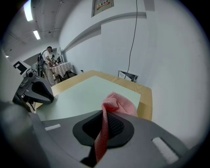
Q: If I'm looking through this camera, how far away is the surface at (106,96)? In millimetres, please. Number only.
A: 152
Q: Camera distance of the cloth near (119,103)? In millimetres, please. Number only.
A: 120
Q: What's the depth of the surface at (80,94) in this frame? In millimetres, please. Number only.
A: 160
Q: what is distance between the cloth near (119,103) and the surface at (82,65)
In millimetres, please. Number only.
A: 1714
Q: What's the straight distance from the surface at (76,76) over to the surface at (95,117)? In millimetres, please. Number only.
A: 483
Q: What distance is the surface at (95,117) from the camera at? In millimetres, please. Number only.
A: 72
